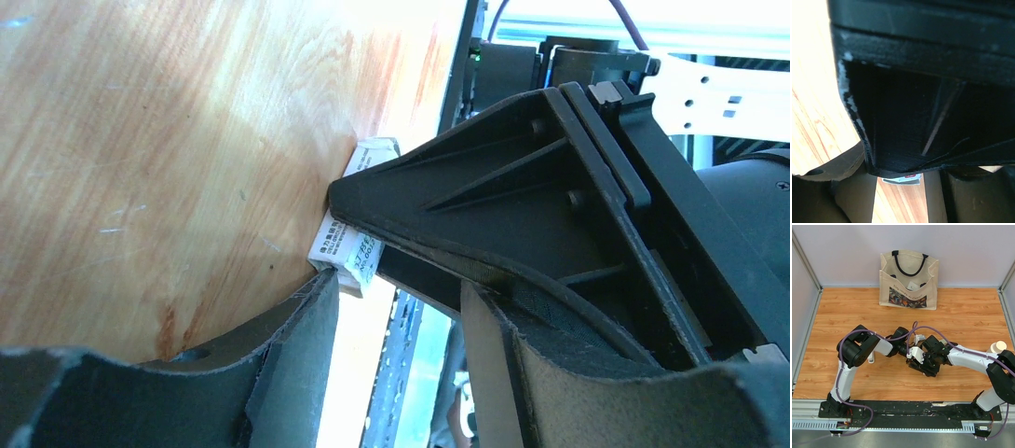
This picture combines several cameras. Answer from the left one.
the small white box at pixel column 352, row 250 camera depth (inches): 5.5
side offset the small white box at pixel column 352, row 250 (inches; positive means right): -0.6
